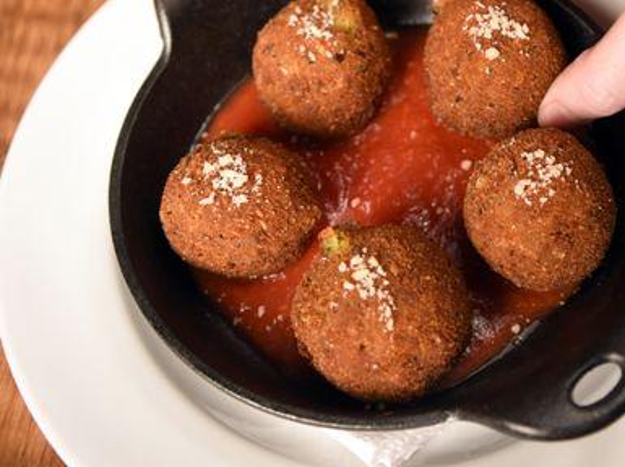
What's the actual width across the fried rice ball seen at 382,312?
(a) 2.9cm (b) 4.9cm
(b) 4.9cm
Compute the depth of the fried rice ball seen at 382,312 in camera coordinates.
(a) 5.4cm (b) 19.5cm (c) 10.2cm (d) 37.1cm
(d) 37.1cm
